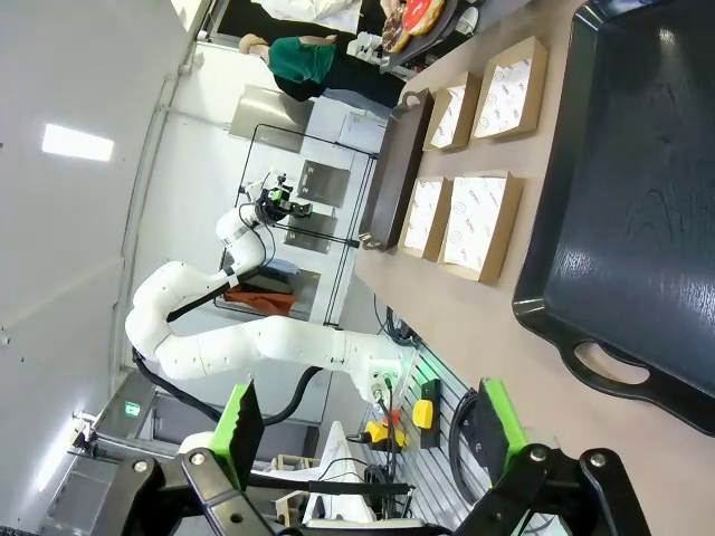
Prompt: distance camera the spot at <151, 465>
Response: Approx. 0.08 m.

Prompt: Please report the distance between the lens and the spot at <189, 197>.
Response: Approx. 4.02 m.

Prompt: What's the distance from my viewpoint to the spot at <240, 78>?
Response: Approx. 3.92 m.

